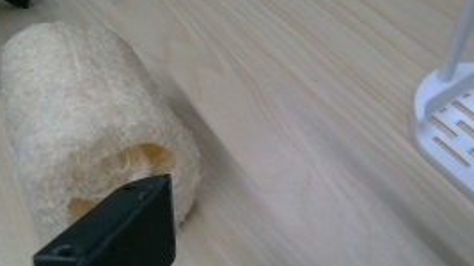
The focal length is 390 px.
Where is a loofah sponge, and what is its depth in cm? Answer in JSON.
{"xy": [98, 135], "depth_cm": 12.8}
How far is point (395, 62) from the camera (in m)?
0.228
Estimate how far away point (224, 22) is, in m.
0.256
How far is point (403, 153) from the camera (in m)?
0.191
